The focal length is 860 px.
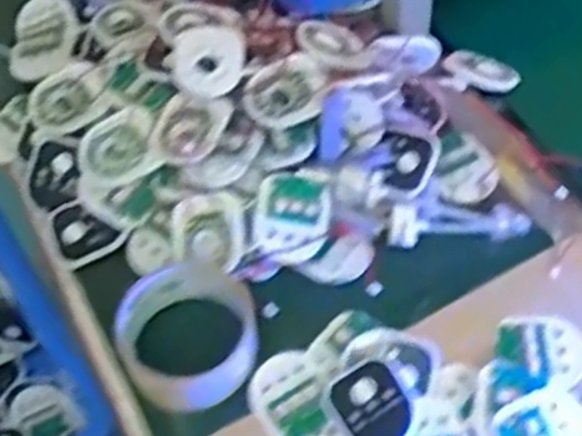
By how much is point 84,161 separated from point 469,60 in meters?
0.313

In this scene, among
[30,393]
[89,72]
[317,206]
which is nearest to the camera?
[317,206]

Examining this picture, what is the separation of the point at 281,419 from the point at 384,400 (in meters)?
0.066

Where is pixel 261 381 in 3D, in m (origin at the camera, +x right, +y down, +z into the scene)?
(-0.019, 0.103, 0.552)

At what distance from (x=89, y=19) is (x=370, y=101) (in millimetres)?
285

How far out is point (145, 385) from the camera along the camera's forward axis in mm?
535

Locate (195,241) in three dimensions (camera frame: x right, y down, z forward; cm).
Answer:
(-6.5, 1.5, 59.1)

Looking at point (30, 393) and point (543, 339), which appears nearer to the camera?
point (543, 339)

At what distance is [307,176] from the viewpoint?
0.598m

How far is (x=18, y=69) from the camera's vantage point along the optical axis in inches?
28.55

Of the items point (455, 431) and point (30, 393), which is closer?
point (455, 431)

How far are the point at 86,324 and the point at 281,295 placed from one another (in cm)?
14.0

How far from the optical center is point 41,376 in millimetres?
887

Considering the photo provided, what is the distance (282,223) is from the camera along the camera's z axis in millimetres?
585

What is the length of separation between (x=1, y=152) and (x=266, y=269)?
0.253 meters

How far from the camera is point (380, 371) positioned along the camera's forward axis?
20.96 inches

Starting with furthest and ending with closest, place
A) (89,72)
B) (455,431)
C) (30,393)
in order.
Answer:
(30,393) → (89,72) → (455,431)

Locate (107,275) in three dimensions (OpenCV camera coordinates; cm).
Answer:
(-12.7, 4.0, 61.0)

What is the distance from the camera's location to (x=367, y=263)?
594 mm

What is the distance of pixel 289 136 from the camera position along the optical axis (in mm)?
607

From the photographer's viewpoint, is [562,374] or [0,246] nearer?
[562,374]

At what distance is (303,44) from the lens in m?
0.640

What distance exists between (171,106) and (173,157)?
0.045 meters
